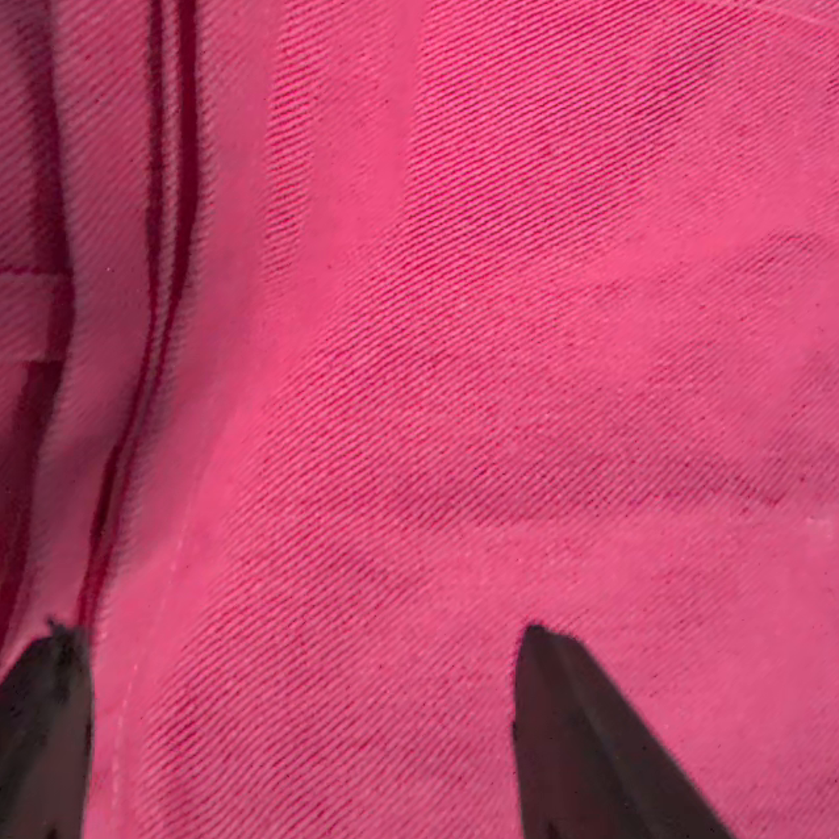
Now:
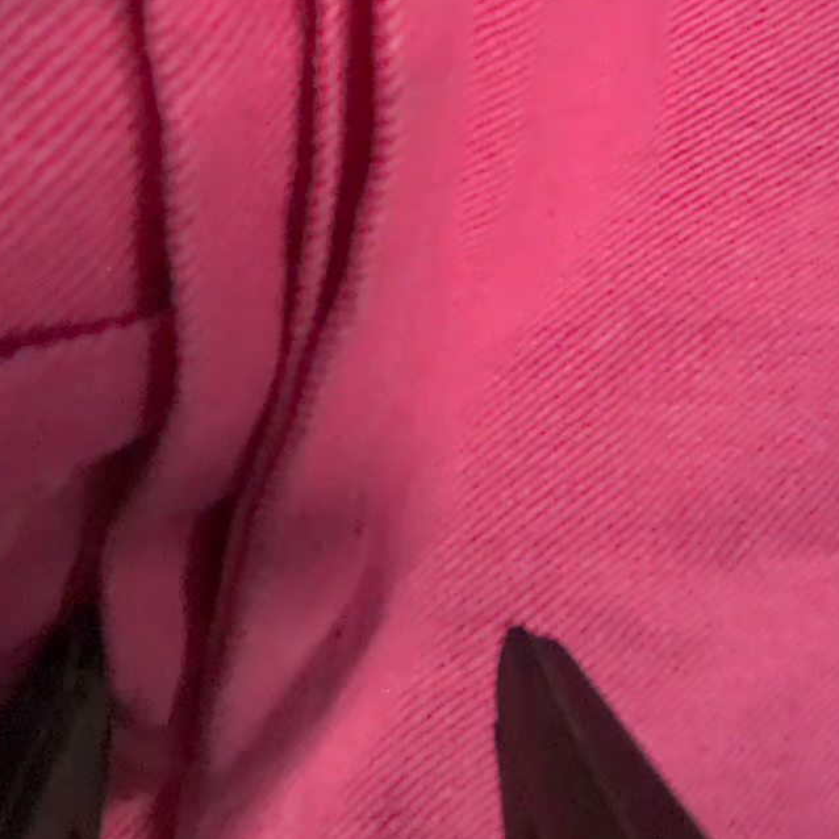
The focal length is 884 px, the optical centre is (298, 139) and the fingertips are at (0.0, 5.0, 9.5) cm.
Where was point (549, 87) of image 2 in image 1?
[323, 177]
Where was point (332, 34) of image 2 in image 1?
[172, 123]
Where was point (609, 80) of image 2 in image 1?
[366, 178]
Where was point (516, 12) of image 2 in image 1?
[296, 126]
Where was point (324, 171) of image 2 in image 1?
[169, 204]
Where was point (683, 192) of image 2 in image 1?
[420, 262]
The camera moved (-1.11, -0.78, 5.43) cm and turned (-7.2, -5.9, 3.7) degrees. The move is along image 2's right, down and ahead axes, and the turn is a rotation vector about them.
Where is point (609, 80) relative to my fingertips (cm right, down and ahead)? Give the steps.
In image 1: (366, 178)
Lens distortion: small
With the camera's turn undone = (366, 178) rotated by (7.2, 5.9, -3.7) degrees = (458, 59)
Shift in x = 458 - 609 = -151 px
Pixels from centre = 458 - 298 = 160 px
Depth = (focal length * move right - pixels from centre * move ahead) / shift = (884 * (-1.11) - 160 * 5.43) / (-151) = (-981.24 - 868.8) / (-151) = -1850.04 / (-151) = 12.3 cm
Right of the camera = (x - centre x) * depth / focal length = (609 - 298) * 12.3 / 884 = 4.3 cm
Down from the camera = (y - centre y) * depth / focal length = (80 - 139) * 12.3 / 884 = -0.8 cm
From the fingertips = (right, down, depth) - fingertips = (4.3, -0.8, 12.3) - (0.0, 5.0, 9.5) = (4.3, -5.8, 2.8) cm
If I closed now, would that point be between the fingertips? no
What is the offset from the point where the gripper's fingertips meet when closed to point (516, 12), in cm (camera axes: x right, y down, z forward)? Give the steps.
In image 1: (296, 126)
Lens distortion: small
With the camera's turn undone = (296, 126) rotated by (7.2, 5.9, -3.7) degrees = (383, 11)
Shift in x = 383 - 516 = -133 px
Pixels from centre = 383 - 298 = 85 px
Depth = (focal length * move right - pixels from centre * move ahead) / shift = (884 * (-1.11) - 85 * 5.43) / (-133) = (-981.24 - 461.55) / (-133) = -1442.79 / (-133) = 10.8 cm
Right of the camera: about 2.7 cm
Down from the camera: about -1.4 cm
From the fingertips = (right, down, depth) - fingertips = (2.7, -1.4, 10.8) - (0.0, 5.0, 9.5) = (2.7, -6.4, 1.3) cm
If I closed now, would that point be between the fingertips? no
